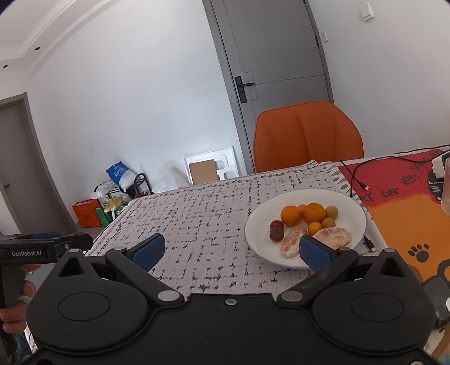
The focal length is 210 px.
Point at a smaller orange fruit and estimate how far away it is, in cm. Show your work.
Position in the image: (291, 216)
Endpoints: (290, 205), (290, 226)
Span in the image = 226 - 205 = 21 px
Physical span: about 3.8 cm
Depth = focal length * physical span / span in the image = 210 * 3.8 / 21 = 38.0 cm
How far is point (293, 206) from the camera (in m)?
0.369
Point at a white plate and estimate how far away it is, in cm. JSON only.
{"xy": [350, 217], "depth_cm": 31.6}
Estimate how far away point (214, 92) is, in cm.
165.2
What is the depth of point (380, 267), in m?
0.063
